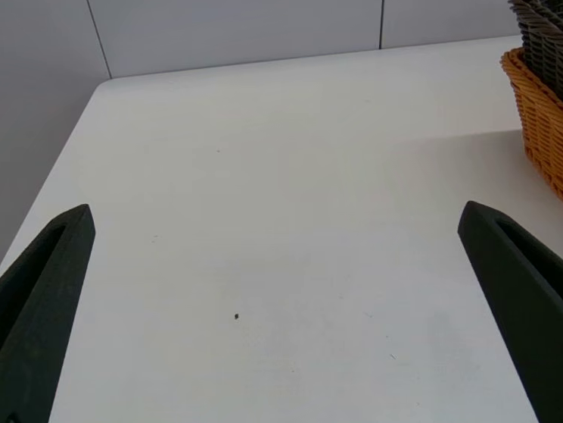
camera-to-spot at pixel <38, 4> minus camera-to-spot at pixel <390, 367> in centimeters?
The extra depth of the spot at pixel <38, 4> over the spot at pixel <390, 367> is 31.3 cm.
The spot at pixel <7, 108> vs the spot at pixel <175, 312>, which is nearer the lens?
Of the spot at pixel <7, 108> and the spot at pixel <175, 312>, the camera is closer to the spot at pixel <175, 312>.
Tell me how much more distant the spot at pixel <7, 215> is than the spot at pixel <344, 368>. In centimeters, please.
The spot at pixel <7, 215> is farther from the camera than the spot at pixel <344, 368> by 53.3 cm.
What depth would a depth sensor at the camera report for the spot at pixel <500, 123> in centimeters?
The spot at pixel <500, 123> is at a depth of 54.6 cm.
In three-dimensional space, how far apart are the spot at pixel <7, 215> and the spot at pixel <7, 108> in centimeters?
The Euclidean distance from the spot at pixel <7, 215> to the spot at pixel <7, 108> measures 22.7 cm.
